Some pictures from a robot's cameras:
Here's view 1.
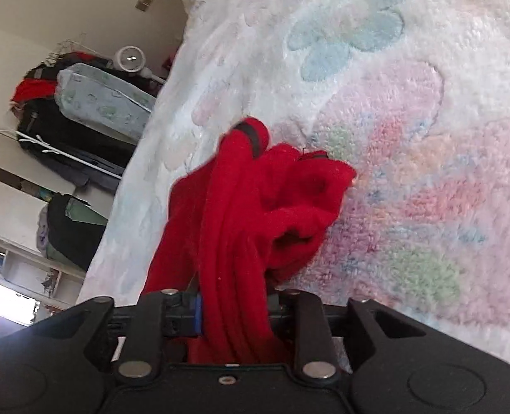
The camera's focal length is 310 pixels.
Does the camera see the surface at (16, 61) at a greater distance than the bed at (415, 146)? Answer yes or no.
Yes
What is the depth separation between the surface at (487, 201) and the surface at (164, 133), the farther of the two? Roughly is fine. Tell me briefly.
46 cm more distance.
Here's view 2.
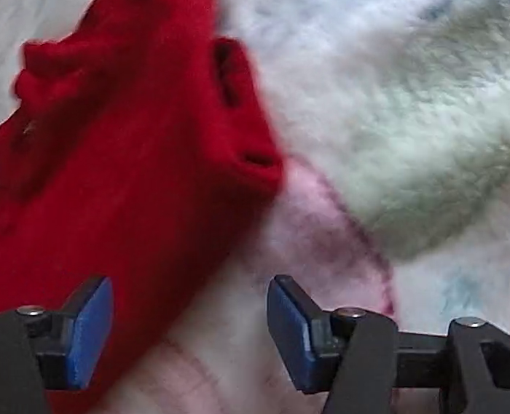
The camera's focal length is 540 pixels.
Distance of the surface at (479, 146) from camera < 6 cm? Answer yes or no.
No
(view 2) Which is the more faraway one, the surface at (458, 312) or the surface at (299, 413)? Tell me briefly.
My answer is the surface at (299, 413).
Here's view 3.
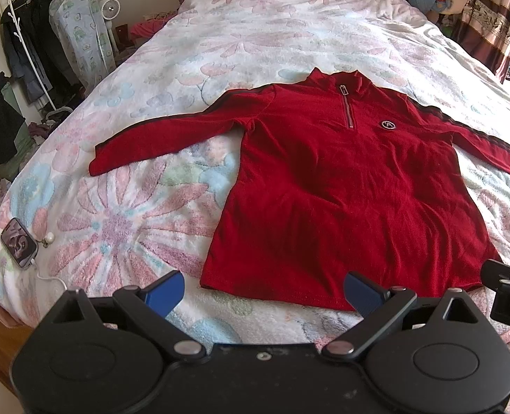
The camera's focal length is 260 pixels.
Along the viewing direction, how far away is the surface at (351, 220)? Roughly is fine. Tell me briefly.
Estimated at 36 cm.
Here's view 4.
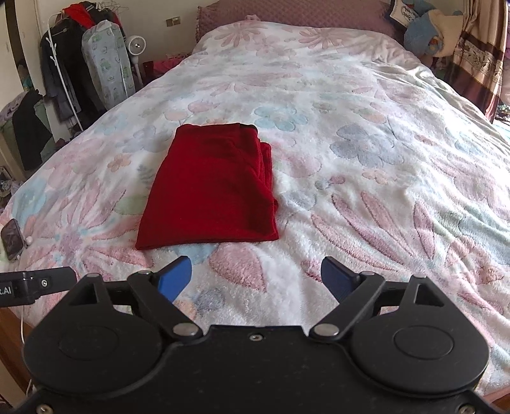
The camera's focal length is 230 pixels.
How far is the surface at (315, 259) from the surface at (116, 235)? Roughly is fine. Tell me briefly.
Somewhere around 33 cm.
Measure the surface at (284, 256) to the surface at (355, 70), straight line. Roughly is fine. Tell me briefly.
It's about 106 cm.
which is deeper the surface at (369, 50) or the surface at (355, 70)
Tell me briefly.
The surface at (369, 50) is more distant.
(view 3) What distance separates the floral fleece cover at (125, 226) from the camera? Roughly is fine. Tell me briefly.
About 39 cm.
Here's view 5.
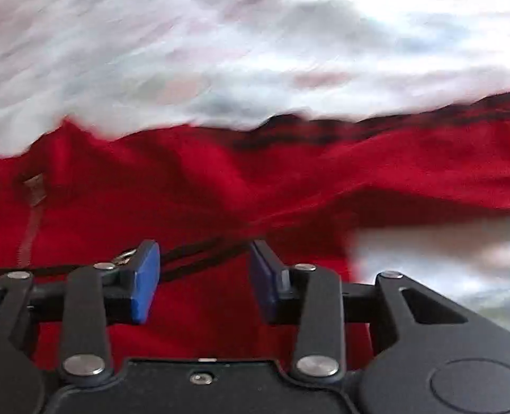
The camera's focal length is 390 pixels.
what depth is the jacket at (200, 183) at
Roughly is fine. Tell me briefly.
About 31 cm.
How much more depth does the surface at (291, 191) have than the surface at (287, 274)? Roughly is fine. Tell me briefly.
Depth difference is 18 cm.
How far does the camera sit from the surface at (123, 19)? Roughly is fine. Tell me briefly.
Somewhere near 73 cm.
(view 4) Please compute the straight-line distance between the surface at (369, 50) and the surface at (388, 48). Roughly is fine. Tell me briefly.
~16 cm
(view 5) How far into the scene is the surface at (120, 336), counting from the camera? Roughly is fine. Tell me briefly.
Depth: 21 cm.
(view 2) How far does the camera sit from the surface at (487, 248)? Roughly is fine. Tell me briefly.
12 cm or so.
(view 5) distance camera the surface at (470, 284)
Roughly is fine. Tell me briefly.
Its depth is about 20 cm.
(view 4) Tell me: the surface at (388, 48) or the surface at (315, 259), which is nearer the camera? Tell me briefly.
The surface at (315, 259) is nearer.
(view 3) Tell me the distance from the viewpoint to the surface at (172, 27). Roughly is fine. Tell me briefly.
That's 115 cm.
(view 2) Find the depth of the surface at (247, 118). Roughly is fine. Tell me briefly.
Its depth is about 18 cm.
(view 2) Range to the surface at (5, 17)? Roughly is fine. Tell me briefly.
It's about 74 cm away.
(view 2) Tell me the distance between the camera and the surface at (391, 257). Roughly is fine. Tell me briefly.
Looks like 14 cm.
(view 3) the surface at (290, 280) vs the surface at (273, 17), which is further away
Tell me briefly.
The surface at (273, 17) is further away.
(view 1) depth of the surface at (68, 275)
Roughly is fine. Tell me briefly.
Close to 209 cm.
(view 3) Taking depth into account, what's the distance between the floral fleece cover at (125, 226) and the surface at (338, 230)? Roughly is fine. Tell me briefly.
I'd say 33 cm.
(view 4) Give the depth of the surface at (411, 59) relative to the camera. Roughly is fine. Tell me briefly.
114 cm.
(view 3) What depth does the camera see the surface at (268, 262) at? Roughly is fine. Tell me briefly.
I'd estimate 34 cm.
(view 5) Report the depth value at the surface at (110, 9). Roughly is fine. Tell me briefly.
85 cm, roughly.
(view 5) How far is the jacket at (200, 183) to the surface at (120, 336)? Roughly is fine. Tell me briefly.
Approximately 14 cm.
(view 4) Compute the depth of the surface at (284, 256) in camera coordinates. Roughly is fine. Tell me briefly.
That's 32 cm.
